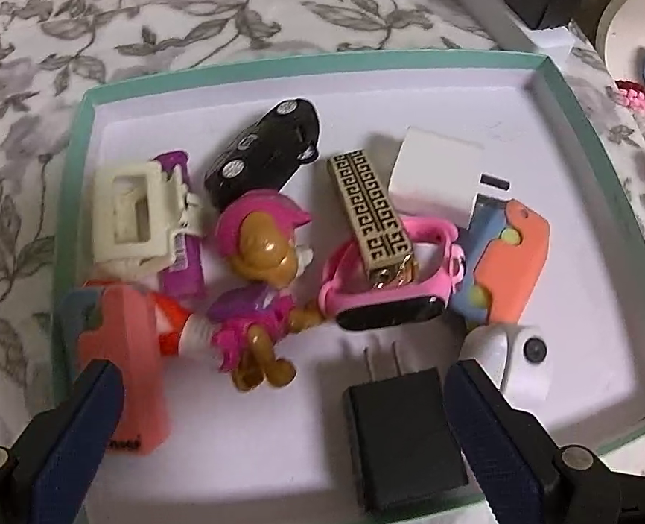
Question: In this image, is the black plug at x=402, y=438 over 37 cm away from the camera?
Answer: No.

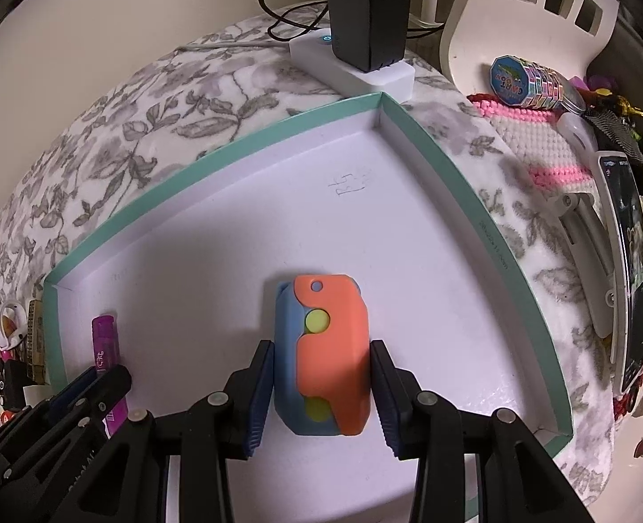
Question: In this image, is the box floor at x=431, y=260 over 7 cm away from the camera?
Answer: Yes.

